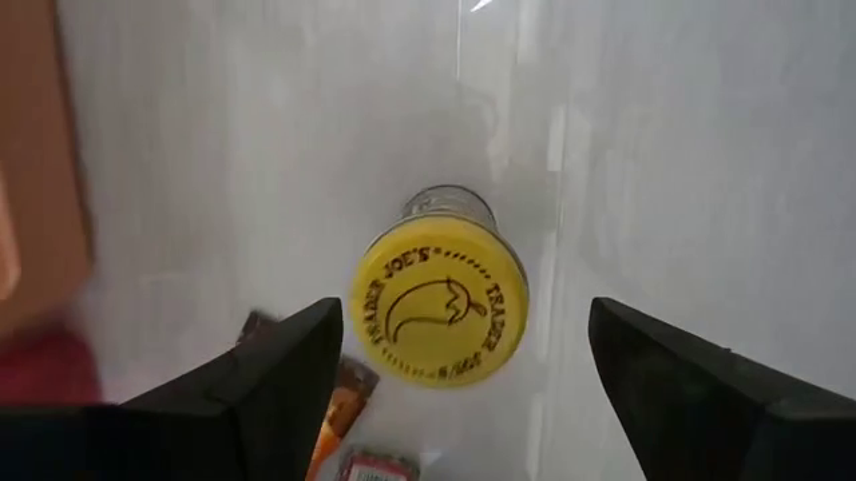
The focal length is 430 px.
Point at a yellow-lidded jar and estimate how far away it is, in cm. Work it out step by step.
Position in the image: (440, 301)
Edge pixels: (395, 222), (483, 380)
Span in the image = sqrt((483 - 395)^2 + (380 - 222)^2) = 181 px
Actual span ≈ 4.9 cm
Depth = focal length * actual span / span in the image = 430 * 4.9 / 181 = 11.6 cm
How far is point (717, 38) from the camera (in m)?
0.190
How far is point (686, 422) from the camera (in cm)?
7.2
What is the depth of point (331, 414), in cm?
23.2
